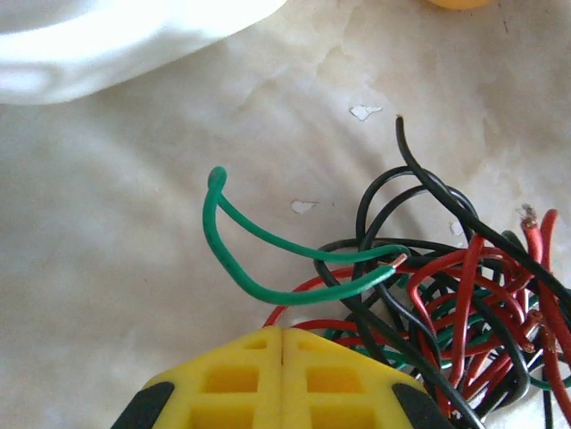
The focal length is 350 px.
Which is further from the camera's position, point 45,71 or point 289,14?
point 289,14

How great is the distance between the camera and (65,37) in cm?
7.3

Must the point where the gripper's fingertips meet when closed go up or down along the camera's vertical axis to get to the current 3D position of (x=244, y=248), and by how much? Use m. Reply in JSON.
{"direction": "up", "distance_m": 0.023}

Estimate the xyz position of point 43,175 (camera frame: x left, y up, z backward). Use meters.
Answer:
(0.074, 0.013, -0.109)

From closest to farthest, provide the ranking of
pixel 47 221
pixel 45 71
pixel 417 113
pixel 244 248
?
1. pixel 45 71
2. pixel 47 221
3. pixel 244 248
4. pixel 417 113

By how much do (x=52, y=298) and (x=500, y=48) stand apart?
238 mm

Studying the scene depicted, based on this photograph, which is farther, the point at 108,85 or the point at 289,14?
the point at 289,14

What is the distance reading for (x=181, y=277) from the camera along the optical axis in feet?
0.40

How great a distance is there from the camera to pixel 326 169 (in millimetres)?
145

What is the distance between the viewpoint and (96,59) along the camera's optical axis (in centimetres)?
9.0

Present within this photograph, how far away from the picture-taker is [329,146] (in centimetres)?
14.6

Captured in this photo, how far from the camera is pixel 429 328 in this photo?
12.1 centimetres

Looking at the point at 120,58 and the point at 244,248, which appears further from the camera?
the point at 244,248

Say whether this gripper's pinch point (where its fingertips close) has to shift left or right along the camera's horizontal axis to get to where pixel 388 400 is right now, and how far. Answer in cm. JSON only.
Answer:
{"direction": "right", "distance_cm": 1.8}

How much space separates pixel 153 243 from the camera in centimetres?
11.9

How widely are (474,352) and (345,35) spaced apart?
136mm

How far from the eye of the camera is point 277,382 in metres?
0.07

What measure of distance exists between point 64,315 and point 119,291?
0.055 ft

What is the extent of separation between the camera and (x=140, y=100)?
0.399ft

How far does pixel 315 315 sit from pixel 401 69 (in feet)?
0.39

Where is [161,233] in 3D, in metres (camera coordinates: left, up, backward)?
(0.041, -0.006, -0.120)

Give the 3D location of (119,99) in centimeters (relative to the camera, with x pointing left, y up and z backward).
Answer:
(5.5, 4.0, -11.9)

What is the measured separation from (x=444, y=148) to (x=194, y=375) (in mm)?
153

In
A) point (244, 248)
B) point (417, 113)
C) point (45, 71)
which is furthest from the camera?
point (417, 113)

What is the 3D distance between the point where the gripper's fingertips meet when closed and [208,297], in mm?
40

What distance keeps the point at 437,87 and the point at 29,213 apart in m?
0.18

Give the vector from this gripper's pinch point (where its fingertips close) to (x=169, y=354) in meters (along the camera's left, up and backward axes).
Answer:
(0.038, -0.012, -0.024)
